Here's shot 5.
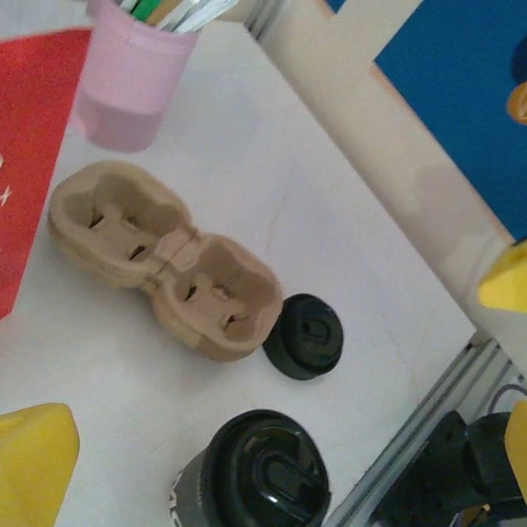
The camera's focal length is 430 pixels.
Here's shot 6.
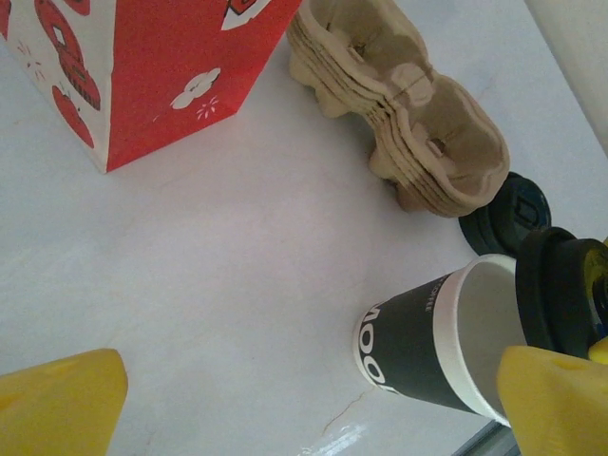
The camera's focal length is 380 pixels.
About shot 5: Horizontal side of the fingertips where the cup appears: left
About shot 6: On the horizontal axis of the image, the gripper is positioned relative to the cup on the left.
